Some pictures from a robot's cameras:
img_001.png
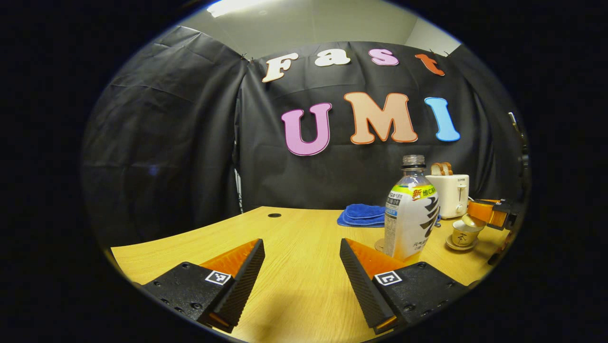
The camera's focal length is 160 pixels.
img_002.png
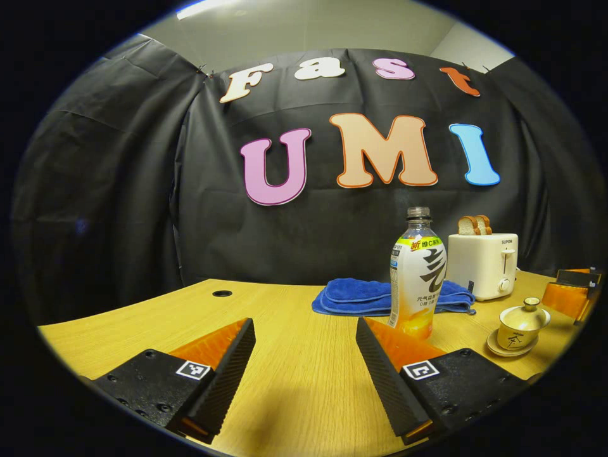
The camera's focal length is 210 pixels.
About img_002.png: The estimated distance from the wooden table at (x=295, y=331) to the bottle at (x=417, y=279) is 20.8 centimetres.
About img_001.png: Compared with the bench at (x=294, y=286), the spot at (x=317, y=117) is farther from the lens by 60.0 centimetres.
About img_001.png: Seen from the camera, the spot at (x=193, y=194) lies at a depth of 71.7 centimetres.
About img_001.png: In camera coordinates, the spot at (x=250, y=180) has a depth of 90.0 centimetres.
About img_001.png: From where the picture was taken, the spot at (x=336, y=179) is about 75.9 centimetres away.
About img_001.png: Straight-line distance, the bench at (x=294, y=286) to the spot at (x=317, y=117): 83.8 centimetres.
